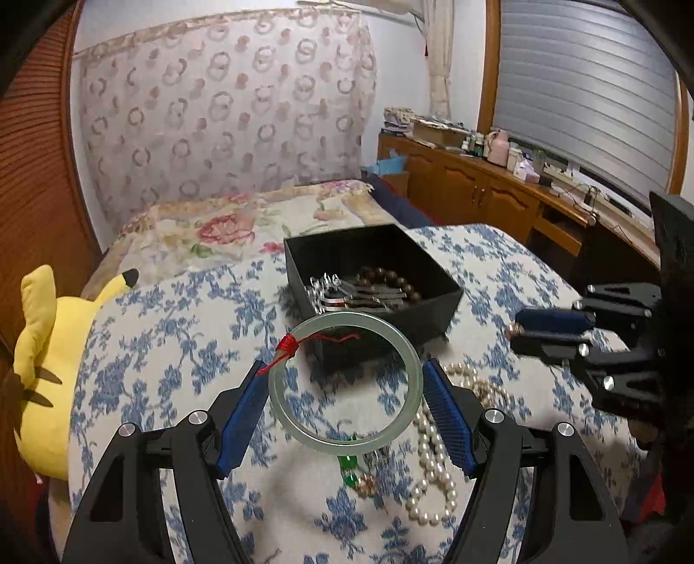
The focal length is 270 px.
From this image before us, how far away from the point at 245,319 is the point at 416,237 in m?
0.27

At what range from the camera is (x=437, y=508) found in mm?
129

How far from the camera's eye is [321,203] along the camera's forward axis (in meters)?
1.20

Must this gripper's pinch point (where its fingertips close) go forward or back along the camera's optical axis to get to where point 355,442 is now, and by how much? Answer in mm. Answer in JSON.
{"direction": "back", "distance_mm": 25}

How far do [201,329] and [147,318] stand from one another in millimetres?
80

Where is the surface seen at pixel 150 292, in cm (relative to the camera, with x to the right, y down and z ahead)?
(-24.6, -0.4, 26.8)

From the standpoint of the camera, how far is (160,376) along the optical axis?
0.622 ft

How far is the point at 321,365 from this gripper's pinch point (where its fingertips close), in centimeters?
8.5

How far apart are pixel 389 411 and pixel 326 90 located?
2.16 m

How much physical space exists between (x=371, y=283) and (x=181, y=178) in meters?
1.96

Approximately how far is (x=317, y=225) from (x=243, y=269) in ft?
2.49

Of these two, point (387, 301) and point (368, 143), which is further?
point (368, 143)

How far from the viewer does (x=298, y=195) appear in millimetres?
1271

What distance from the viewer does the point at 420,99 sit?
1827 mm

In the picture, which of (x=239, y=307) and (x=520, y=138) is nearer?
(x=239, y=307)

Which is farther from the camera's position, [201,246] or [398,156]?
[398,156]

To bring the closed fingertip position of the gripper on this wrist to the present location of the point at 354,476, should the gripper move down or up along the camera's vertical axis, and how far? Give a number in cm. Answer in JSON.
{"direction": "down", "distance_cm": 8.5}

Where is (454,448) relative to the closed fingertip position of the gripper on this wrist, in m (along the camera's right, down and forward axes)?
(0.036, 0.016, -0.058)

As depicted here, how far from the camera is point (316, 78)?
1.50m

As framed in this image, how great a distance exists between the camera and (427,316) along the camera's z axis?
0.696 ft

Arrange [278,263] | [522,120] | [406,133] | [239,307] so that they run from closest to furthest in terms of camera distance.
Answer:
[239,307] < [278,263] < [522,120] < [406,133]

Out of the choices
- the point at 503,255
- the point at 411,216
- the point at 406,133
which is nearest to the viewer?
the point at 503,255

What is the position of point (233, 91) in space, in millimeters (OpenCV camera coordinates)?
(-792, -1422, 1336)

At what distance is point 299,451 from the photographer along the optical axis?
0.528 ft

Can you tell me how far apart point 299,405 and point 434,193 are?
1786mm

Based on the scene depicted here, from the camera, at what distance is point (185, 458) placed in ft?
0.17

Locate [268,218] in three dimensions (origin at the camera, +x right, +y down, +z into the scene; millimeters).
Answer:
(-335, -329, 1072)
